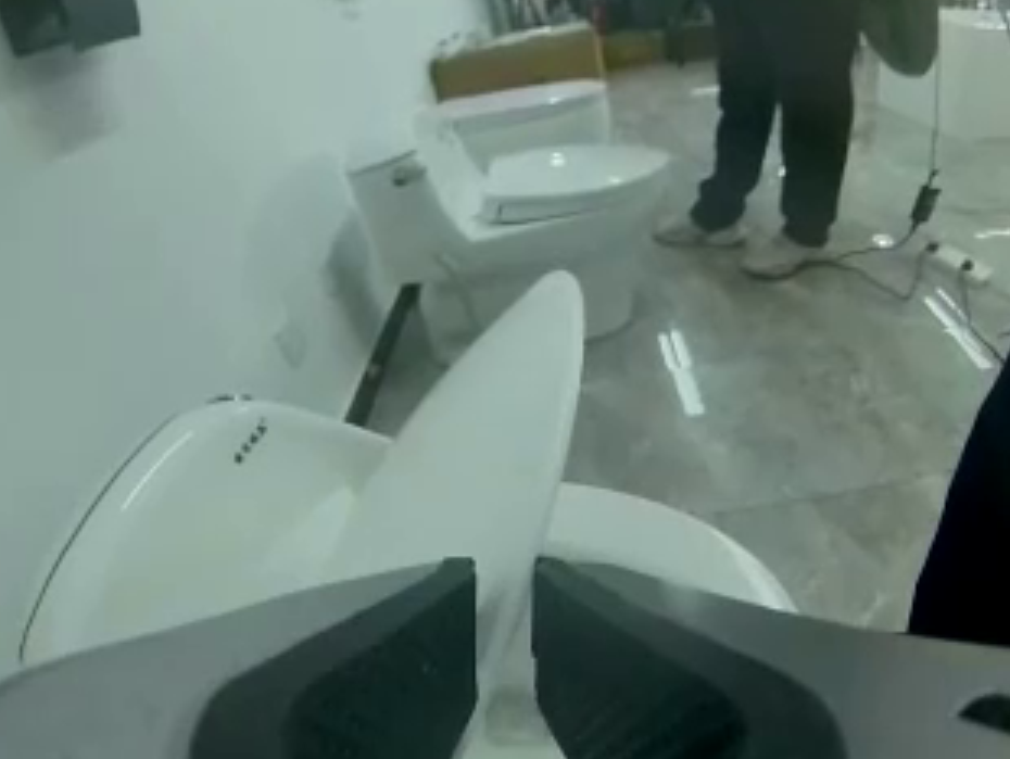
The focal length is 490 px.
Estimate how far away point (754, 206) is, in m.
1.651
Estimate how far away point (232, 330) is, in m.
0.817
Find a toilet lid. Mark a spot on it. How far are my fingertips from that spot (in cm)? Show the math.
Where the fingertips would meet: pixel (529, 546), depth ≈ 11.0 cm
Toilet lid: pixel (575, 177), depth ≈ 107.9 cm
Ahead = object depth - fingertip depth = 107.9 - 11.0 = 96.9 cm
Right of the fingertips ≈ 17.2 cm
Down from the fingertips ≈ -37.3 cm
Straight-line distance = sqrt(ahead^2 + right^2 + down^2) = sqrt(96.9^2 + 17.2^2 + (-37.3)^2) = 105.2 cm
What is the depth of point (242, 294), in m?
0.856
